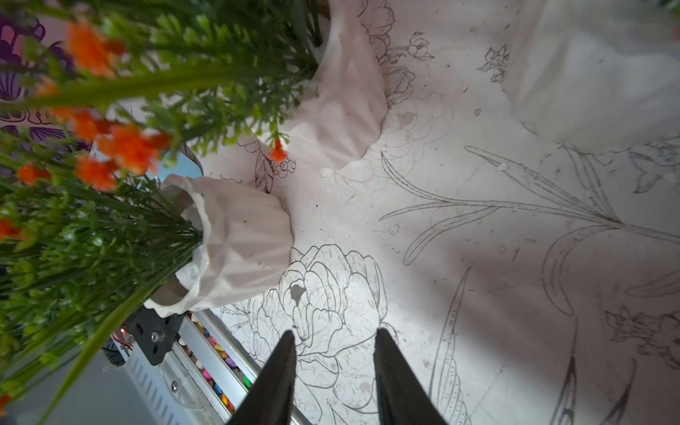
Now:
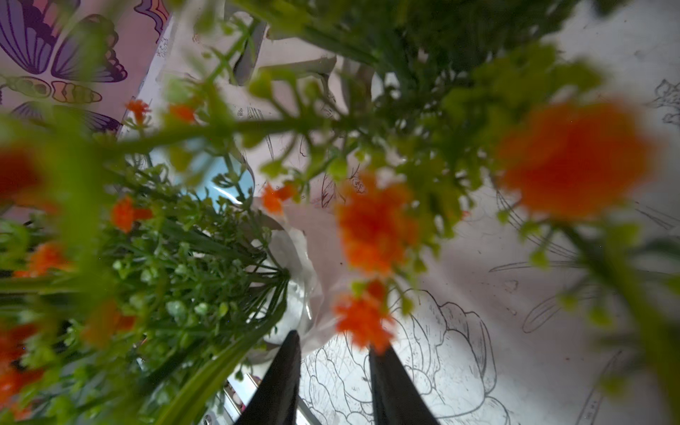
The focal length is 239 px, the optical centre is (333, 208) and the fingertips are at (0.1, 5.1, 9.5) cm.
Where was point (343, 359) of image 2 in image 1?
[277, 313]
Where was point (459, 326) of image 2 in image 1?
[359, 269]
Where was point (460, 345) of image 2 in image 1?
[361, 284]
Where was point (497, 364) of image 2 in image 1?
[387, 295]
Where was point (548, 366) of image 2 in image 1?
[422, 289]
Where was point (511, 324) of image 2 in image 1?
[396, 261]
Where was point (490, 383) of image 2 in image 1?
[383, 311]
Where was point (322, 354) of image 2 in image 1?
[262, 311]
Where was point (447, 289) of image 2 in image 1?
[350, 240]
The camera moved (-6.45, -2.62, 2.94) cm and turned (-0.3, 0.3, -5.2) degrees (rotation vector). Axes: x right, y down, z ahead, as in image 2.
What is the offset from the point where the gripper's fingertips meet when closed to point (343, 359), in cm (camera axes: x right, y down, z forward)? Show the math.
Match in image 1: (277, 313)
Lens distortion: small
With the camera's turn undone = (277, 313) rotated by (0.3, -0.3, 5.2) degrees = (267, 306)
Disparity in x = 267 − 343 = -76 px
Pixels from centre = 267 − 333 = -66 px
Depth = (focal length × move right − pixels from centre × move ahead) ÷ disparity = (239 × (-6.45) − (-66) × 2.94) ÷ (-76) = (-1541.55 − (-194.04)) ÷ (-76) = -1347.51 ÷ (-76) = 17.7 cm
Right of the camera ≈ 0.7 cm
Down from the camera ≈ 10.4 cm
Offset = (right, down, depth) − fingertips = (0.7, 10.4, 17.7) − (0.1, 5.1, 9.5) = (0.6, 5.3, 8.2) cm
Between the fingers? no
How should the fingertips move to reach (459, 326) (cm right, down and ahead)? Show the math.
Match in image 1: (359, 269)
Lens distortion: small
With the camera's turn undone = (359, 269) rotated by (0.3, -0.3, 5.2) degrees = (352, 270)
Disparity in x = 352 − 459 = -107 px
Pixels from centre = 352 − 333 = 19 px
Depth = (focal length × move right − pixels from centre × move ahead) ÷ disparity = (239 × (-6.45) − 19 × 2.94) ÷ (-107) = (-1541.55 − 55.86) ÷ (-107) = -1597.41 ÷ (-107) = 14.9 cm
Right of the camera ≈ 7.8 cm
Down from the camera ≈ 6.9 cm
Offset = (right, down, depth) − fingertips = (7.8, 6.9, 14.9) − (0.1, 5.1, 9.5) = (7.7, 1.8, 5.4) cm
Between the fingers? no
